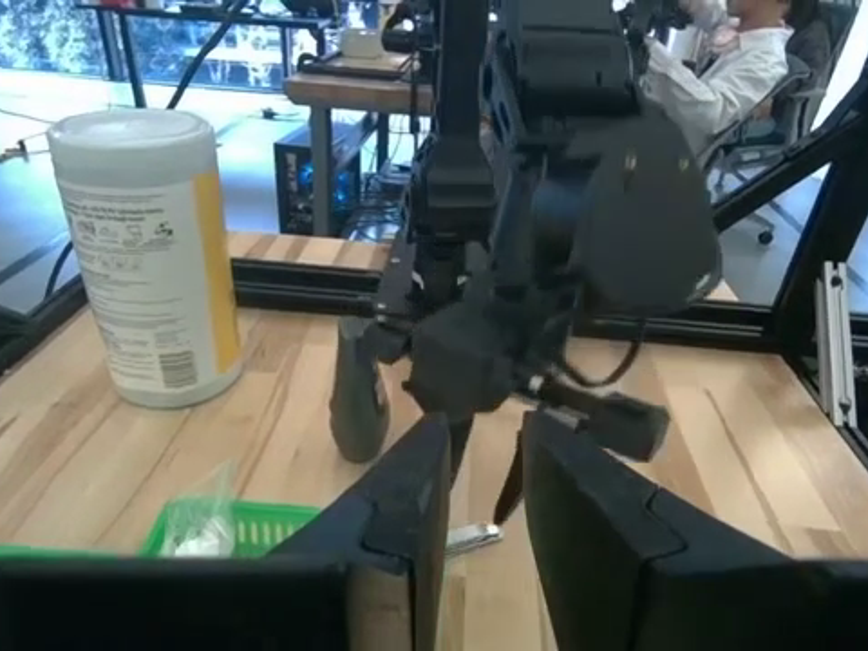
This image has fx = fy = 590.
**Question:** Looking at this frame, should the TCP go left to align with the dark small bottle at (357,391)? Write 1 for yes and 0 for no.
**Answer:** 1

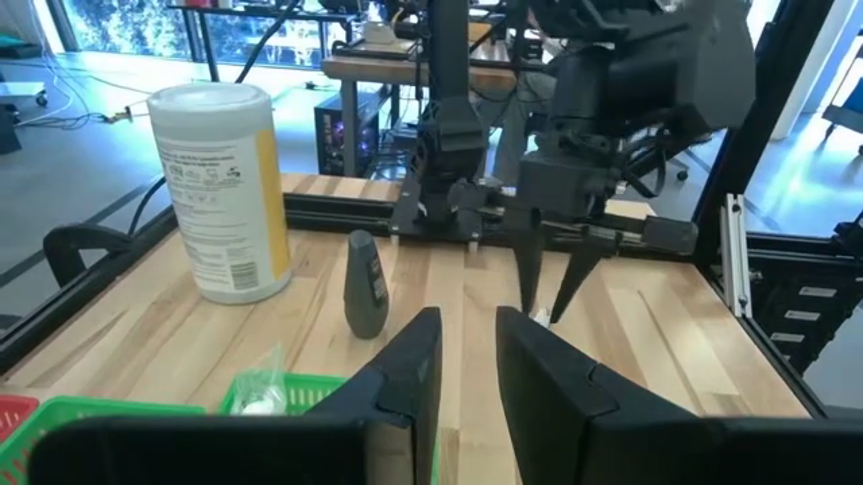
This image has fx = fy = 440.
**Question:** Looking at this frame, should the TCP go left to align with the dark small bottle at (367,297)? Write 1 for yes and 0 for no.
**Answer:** 1

